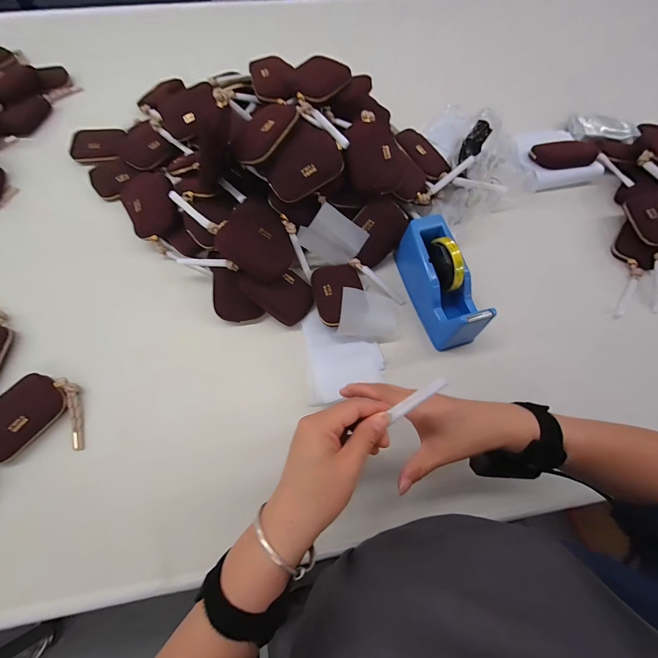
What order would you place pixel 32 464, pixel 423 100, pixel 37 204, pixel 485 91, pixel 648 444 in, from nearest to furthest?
pixel 648 444, pixel 32 464, pixel 37 204, pixel 485 91, pixel 423 100

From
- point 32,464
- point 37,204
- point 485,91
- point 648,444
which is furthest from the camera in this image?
point 485,91

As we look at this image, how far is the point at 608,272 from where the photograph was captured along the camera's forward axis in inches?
22.55

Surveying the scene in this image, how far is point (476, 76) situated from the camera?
3.607ft

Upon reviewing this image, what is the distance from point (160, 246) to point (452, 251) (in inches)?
19.65

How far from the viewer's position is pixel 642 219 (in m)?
0.545

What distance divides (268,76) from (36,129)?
0.600m

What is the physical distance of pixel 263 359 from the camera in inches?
19.57

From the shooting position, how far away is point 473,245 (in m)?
0.795

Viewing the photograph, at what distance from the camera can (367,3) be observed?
1.112 m

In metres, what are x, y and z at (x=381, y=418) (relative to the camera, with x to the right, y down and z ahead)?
(0.045, 0.076, 0.248)

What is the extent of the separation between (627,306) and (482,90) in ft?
3.408

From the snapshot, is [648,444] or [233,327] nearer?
[648,444]

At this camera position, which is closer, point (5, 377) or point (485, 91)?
point (5, 377)

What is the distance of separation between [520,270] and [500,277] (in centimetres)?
5.5

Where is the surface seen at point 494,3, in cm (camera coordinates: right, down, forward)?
(55.8, -109.4, 97.5)

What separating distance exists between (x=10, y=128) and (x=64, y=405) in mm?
700

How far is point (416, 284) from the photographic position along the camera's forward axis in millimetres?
490

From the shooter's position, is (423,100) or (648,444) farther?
(423,100)

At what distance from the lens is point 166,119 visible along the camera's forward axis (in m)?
0.590

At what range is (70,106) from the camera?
2.314 ft

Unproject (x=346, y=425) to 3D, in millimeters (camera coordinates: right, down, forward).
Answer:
(14, 80, 241)

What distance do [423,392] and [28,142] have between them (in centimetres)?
99.1
